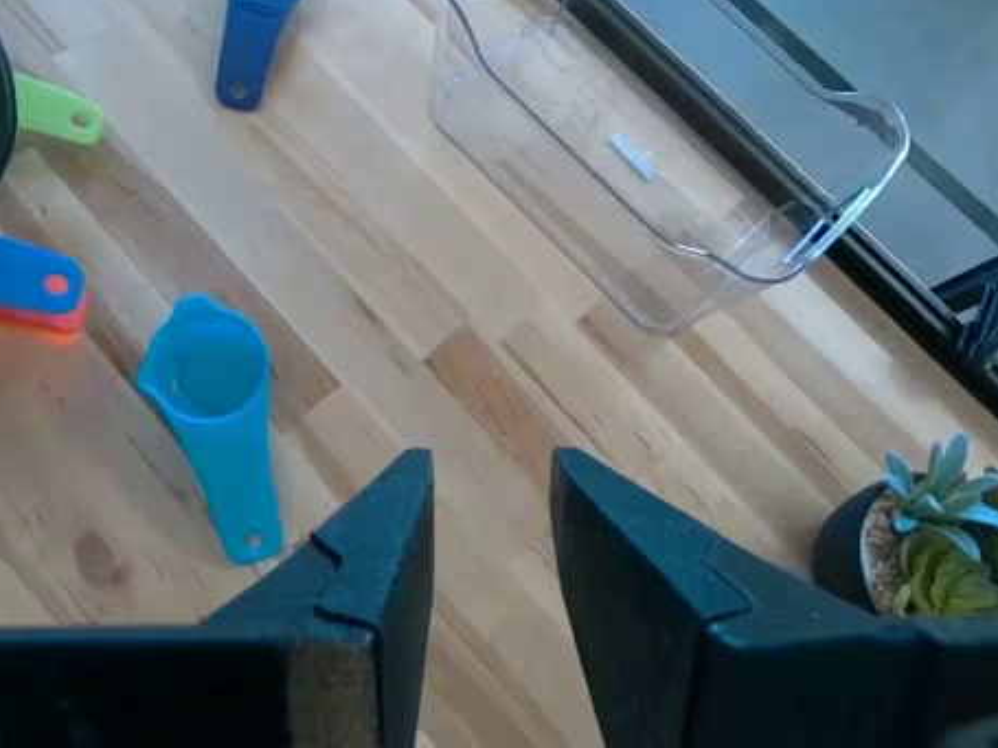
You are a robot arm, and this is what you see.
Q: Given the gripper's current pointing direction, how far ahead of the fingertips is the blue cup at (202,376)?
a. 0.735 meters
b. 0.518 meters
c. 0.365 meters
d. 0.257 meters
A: d. 0.257 meters
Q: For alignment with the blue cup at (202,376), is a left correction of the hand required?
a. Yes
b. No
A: a. Yes
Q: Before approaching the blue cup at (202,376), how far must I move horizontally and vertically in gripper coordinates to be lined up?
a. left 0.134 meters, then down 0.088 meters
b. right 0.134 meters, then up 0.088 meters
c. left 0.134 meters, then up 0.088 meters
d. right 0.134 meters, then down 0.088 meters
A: a. left 0.134 meters, then down 0.088 meters
